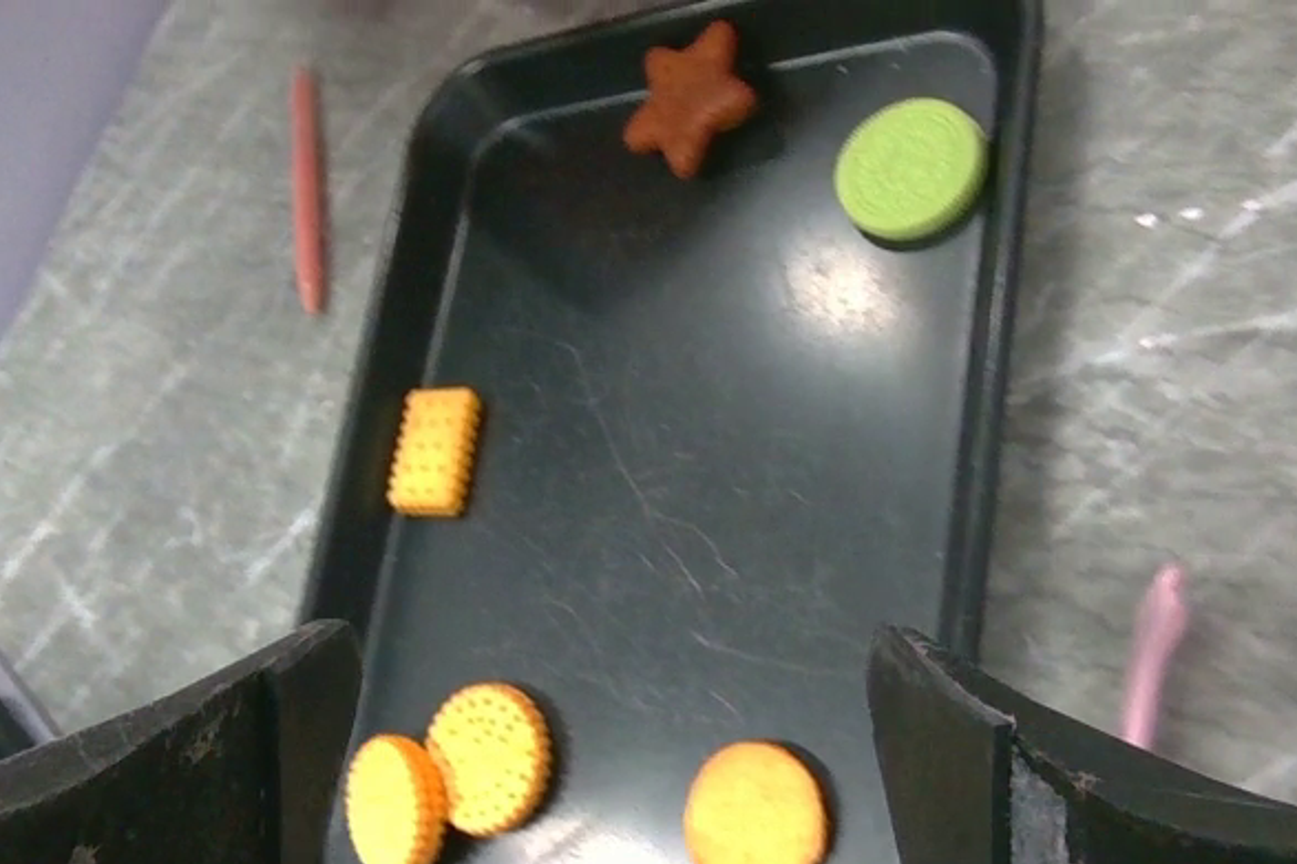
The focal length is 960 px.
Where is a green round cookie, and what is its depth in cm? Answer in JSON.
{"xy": [915, 153], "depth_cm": 28.8}
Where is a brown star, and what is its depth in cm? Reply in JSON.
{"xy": [699, 100], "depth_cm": 32.0}
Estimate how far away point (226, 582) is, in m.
0.418
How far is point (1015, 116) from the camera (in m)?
0.258
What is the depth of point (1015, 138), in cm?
25.7
